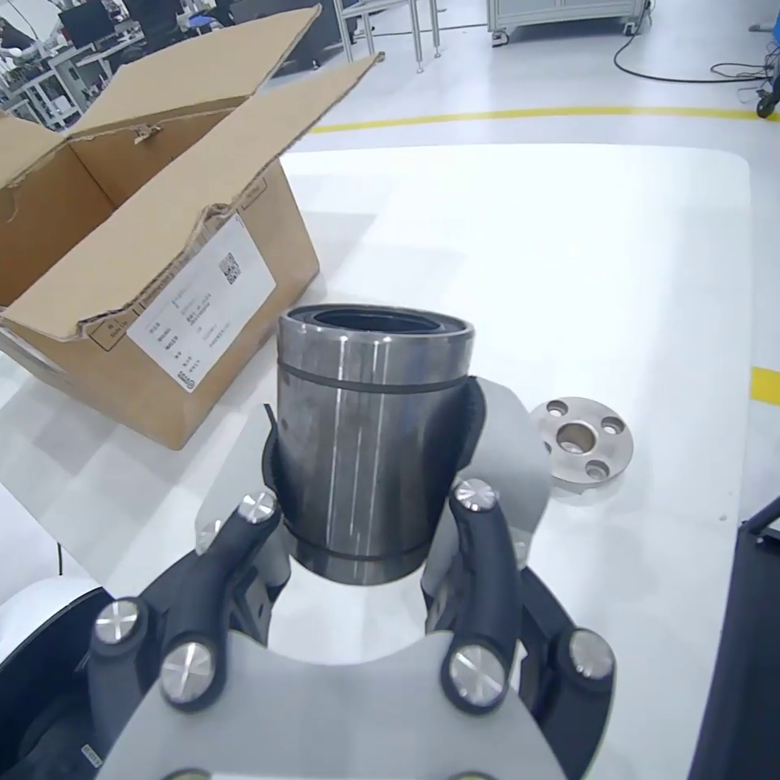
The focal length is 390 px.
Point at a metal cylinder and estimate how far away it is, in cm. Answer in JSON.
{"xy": [372, 384], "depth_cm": 8.1}
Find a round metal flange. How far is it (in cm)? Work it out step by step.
Location: (590, 443)
Edge pixels: (571, 396), (602, 483)
Apparent span = sqrt((602 - 571)^2 + (483 - 396)^2) = 92 px
Actual span ≈ 5.2 cm
Depth = focal length * actual span / apparent span = 390 * 5.2 / 92 = 22.0 cm
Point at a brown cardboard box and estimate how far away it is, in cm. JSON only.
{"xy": [43, 242], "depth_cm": 43.5}
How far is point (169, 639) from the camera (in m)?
0.07
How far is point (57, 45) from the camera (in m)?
3.73
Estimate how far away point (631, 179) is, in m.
0.34
